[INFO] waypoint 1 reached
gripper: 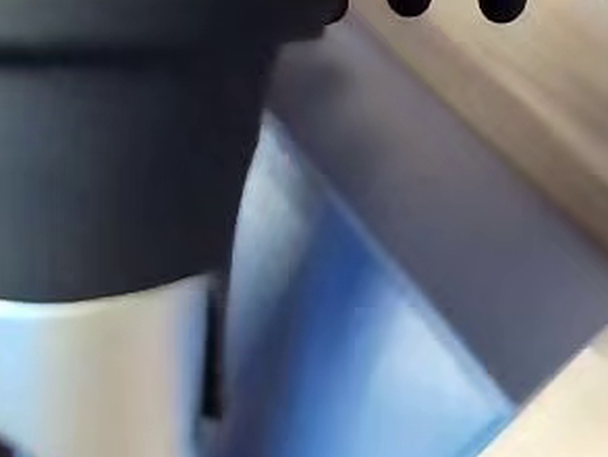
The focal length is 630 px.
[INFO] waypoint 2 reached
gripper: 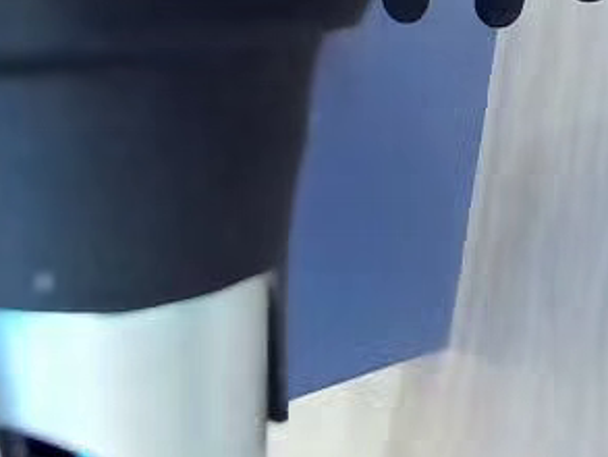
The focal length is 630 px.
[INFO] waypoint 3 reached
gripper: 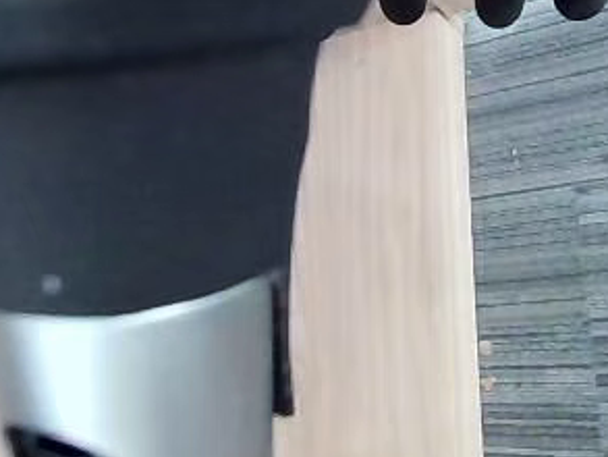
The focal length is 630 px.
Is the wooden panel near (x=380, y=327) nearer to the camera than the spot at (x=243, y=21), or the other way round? the spot at (x=243, y=21)
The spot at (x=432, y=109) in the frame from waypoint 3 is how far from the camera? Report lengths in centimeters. approx. 67.4 cm
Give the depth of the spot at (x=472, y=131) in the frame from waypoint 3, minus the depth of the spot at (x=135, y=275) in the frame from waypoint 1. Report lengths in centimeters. 63.9 cm
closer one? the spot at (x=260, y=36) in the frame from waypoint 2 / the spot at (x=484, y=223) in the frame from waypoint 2 the spot at (x=260, y=36) in the frame from waypoint 2
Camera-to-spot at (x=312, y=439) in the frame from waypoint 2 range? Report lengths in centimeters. approx. 40.2 cm
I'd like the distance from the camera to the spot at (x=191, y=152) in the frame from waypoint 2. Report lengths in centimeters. approx. 6.3 cm
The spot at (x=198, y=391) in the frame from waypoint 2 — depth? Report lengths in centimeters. approx. 6.4 cm
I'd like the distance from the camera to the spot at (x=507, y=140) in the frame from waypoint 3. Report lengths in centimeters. approx. 67.6 cm
